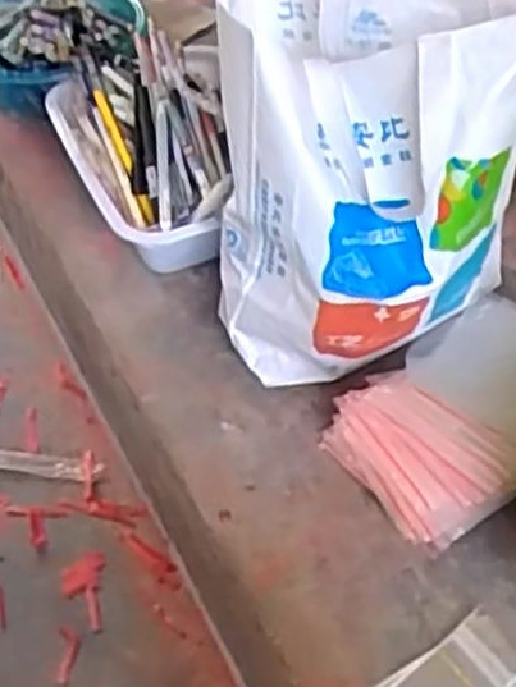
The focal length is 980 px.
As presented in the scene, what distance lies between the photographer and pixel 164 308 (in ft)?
3.06

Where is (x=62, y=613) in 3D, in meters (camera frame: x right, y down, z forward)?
(-0.175, 0.240, 0.948)

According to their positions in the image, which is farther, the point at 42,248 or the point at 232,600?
the point at 42,248

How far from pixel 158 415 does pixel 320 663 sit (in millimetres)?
247

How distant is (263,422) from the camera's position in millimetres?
835

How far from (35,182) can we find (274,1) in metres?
0.39

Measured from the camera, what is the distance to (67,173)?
102.2 centimetres

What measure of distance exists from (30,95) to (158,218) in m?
0.30

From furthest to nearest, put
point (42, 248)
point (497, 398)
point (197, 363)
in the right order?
1. point (42, 248)
2. point (197, 363)
3. point (497, 398)

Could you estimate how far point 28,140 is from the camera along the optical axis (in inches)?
43.48

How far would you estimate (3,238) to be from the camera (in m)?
1.29

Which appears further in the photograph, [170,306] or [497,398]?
[170,306]

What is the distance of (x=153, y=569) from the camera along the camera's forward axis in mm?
968

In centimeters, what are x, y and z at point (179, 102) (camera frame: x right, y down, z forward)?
(-7.8, -23.8, 95.8)

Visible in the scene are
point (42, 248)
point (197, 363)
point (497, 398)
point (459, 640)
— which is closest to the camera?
point (459, 640)

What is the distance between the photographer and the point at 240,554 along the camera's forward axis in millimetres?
767

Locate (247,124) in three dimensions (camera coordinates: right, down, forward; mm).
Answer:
(-8, -161, 712)

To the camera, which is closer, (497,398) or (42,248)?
(497,398)

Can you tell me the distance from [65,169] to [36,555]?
38.2cm

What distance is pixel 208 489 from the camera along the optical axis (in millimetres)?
798

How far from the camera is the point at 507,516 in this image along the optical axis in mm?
765

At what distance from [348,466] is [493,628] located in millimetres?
162

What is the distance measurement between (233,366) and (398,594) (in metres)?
0.25
